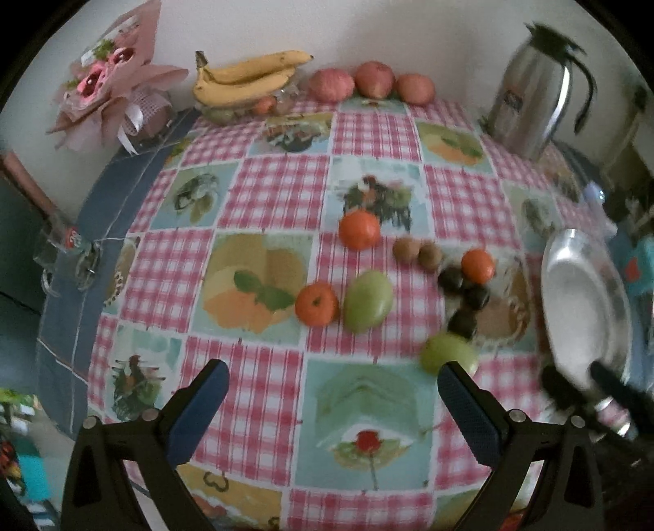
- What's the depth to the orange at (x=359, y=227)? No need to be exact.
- 22 centimeters.
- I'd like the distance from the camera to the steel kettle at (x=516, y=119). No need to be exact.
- Depth: 25 centimeters.
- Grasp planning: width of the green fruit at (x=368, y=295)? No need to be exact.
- Around 4 centimeters, I'd say.
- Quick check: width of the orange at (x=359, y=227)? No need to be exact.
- 4 centimeters wide.
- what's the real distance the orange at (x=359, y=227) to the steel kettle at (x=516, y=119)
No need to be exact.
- I'd say 36 centimeters.
